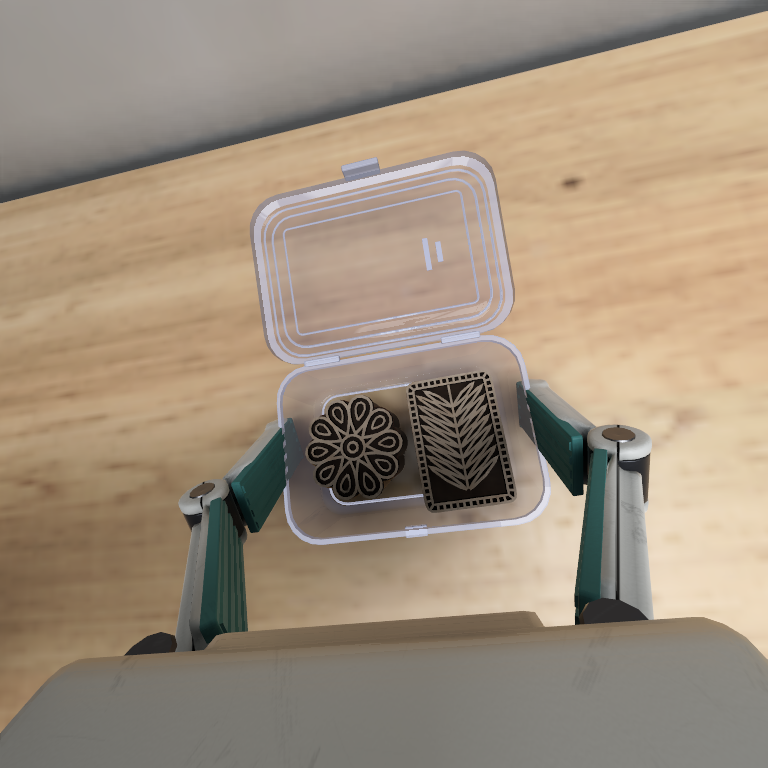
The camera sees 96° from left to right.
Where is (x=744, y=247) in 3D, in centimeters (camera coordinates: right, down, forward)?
(19.5, -7.4, 18.6)

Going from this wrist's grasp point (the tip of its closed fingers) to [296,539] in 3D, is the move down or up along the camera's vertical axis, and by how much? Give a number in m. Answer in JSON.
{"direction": "down", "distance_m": 0.067}

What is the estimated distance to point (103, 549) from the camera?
0.710 ft

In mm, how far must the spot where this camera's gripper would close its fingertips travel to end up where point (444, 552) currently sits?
74

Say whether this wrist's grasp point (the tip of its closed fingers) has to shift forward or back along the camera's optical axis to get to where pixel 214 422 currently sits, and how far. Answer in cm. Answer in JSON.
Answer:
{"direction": "forward", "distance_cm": 4.8}

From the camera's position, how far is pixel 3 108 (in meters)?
0.221

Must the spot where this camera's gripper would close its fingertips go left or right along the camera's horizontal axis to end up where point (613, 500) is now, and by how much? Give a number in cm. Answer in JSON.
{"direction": "right", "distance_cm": 4.7}

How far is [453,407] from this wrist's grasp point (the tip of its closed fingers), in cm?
2.7

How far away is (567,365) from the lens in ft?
0.626

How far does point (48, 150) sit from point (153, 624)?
33.6 cm

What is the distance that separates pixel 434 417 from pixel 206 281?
0.184 metres

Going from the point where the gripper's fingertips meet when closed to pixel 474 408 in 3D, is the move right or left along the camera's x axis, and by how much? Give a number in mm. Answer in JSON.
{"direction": "right", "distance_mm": 33}

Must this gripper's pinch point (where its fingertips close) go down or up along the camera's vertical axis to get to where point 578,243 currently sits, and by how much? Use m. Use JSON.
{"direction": "up", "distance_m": 0.104}

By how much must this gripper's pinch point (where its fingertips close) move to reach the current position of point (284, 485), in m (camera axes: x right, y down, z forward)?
(-0.056, 0.025, -0.009)

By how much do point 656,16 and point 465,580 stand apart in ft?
1.163

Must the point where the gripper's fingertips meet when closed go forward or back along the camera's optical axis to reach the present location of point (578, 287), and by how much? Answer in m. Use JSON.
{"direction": "forward", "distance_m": 0.026}

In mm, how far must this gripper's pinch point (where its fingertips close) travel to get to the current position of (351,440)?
26

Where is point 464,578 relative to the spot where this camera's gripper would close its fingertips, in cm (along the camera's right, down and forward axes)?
(3.3, 8.0, 1.1)

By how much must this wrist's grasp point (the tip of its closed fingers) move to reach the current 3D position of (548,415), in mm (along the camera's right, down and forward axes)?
(54, -10, -39)

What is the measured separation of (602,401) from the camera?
185mm
